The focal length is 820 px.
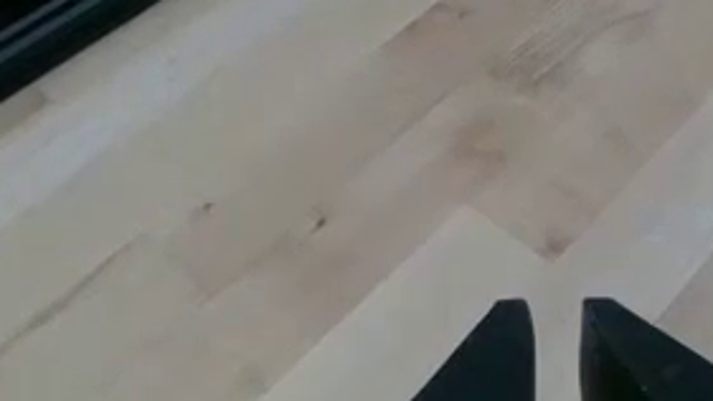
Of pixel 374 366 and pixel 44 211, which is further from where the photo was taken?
pixel 44 211

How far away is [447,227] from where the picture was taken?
343 mm

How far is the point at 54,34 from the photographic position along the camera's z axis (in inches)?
16.46

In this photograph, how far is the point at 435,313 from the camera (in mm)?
321

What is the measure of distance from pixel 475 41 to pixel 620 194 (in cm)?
11.2

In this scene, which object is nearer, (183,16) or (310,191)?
(310,191)

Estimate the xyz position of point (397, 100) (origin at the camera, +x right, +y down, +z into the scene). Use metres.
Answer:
(0.020, -0.047, 0.386)

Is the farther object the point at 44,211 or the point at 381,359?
the point at 44,211

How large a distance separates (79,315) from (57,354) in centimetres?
1.7

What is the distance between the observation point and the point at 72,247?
1.182ft

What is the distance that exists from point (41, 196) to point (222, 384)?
127 millimetres

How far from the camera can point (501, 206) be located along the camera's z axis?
34.5 centimetres

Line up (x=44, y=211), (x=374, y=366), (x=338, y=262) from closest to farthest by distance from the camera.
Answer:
(x=374, y=366)
(x=338, y=262)
(x=44, y=211)

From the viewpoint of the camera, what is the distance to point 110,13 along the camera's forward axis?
17.00 inches

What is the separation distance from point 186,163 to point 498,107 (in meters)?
0.143

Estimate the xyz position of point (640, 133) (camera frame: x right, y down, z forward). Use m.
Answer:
(0.129, -0.030, 0.358)

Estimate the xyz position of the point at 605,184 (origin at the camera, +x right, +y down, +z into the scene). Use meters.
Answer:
(0.108, -0.007, 0.345)

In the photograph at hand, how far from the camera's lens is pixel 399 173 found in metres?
0.361

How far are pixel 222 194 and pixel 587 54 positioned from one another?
184 mm

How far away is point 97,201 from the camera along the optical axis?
1.224 ft

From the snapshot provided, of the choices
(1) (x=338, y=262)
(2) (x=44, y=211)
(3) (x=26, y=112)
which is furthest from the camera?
(3) (x=26, y=112)

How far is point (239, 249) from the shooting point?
1.145ft

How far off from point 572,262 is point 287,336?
11.6 cm
